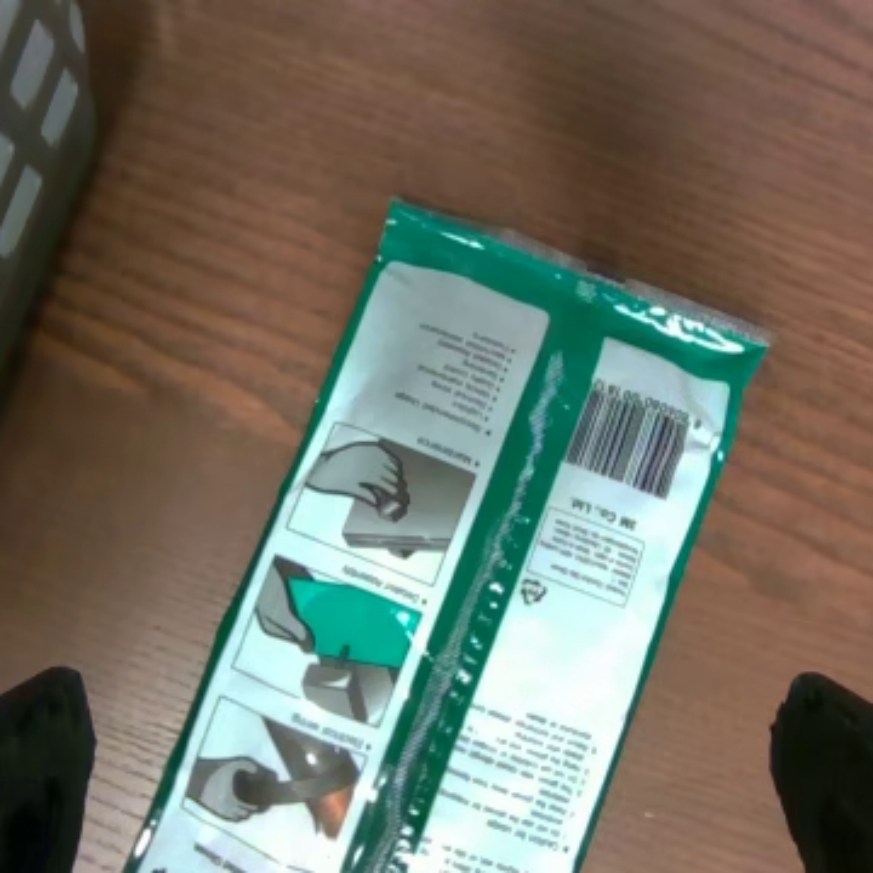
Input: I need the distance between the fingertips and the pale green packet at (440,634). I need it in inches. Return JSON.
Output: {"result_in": 6.2}
